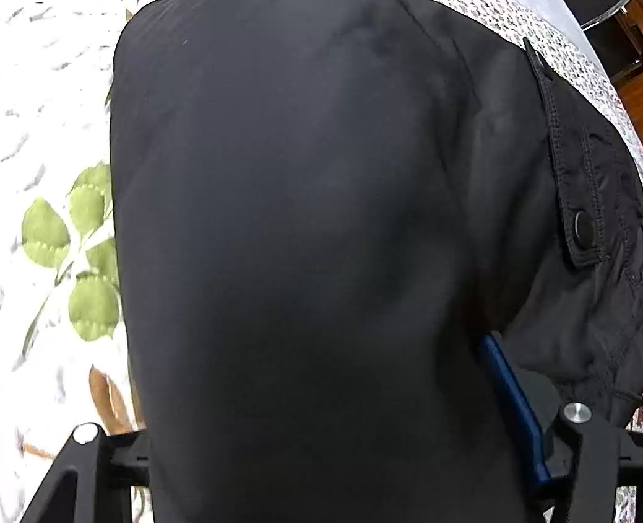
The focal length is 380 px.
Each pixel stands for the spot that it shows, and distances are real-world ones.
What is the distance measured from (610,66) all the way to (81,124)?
178.0 cm

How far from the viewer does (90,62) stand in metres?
0.154

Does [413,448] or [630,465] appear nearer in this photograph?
[630,465]

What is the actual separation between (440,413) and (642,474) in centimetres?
5.4

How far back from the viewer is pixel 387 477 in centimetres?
7.6

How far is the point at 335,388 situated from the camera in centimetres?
8.4

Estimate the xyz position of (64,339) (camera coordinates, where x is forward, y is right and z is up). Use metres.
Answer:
(0.113, -0.094, -0.028)

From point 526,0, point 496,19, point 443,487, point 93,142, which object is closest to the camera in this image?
point 443,487

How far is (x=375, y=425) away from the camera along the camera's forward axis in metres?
0.082

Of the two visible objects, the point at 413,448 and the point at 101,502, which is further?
the point at 413,448

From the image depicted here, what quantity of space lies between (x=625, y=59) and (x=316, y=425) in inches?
70.28

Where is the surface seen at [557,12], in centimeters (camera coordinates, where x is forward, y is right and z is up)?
(62.1, 52.6, 58.7)

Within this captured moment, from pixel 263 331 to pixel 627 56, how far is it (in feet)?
5.849

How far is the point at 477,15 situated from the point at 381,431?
0.482 meters

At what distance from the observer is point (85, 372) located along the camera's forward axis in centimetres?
11.3

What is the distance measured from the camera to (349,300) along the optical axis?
0.305 ft

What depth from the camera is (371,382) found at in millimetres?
86

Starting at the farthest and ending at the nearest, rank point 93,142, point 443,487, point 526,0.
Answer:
point 526,0 → point 93,142 → point 443,487

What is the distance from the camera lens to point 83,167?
14.1cm

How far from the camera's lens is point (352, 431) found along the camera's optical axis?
80 mm

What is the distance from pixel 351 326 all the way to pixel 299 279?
17 mm

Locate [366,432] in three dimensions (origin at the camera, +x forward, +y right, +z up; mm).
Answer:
(81, 9, -39)

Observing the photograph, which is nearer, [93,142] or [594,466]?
[594,466]
